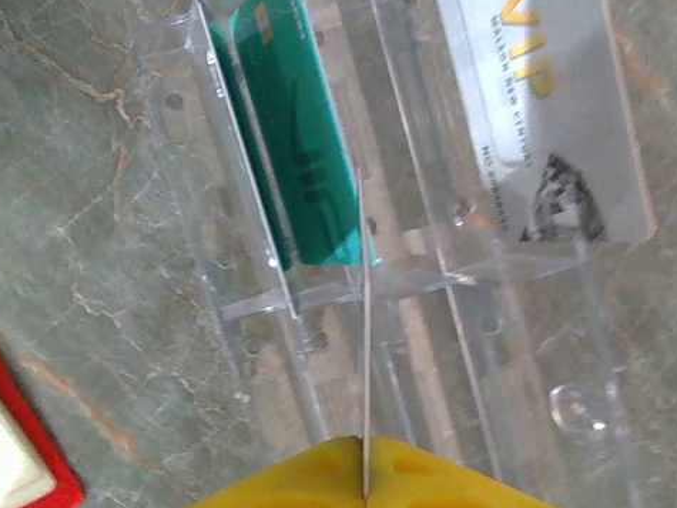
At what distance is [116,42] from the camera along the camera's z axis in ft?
0.679

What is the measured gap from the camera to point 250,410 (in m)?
0.226

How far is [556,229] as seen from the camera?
0.458 feet

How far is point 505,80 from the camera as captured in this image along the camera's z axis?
0.139m

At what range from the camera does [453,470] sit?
0.251 feet

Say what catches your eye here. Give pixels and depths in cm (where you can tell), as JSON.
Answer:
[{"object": "grey card", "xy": [536, 76], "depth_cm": 12.9}, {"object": "thin card", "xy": [365, 347]}, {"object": "teal card", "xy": [295, 147], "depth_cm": 17.2}, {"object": "tray", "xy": [181, 131], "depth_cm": 21.2}]

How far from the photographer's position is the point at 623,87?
110mm

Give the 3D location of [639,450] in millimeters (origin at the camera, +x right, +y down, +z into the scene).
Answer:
(144, 94, 257)

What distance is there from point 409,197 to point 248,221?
66 millimetres

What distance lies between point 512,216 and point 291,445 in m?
0.135

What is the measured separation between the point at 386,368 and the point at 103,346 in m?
0.112

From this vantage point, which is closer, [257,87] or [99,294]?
[257,87]

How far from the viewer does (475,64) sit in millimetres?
148

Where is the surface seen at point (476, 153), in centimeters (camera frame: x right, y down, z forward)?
(4.0, -2.9, 16.0)

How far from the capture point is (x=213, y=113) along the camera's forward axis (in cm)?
21.3

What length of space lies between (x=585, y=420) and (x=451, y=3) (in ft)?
0.643

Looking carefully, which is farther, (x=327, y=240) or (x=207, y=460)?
(x=207, y=460)
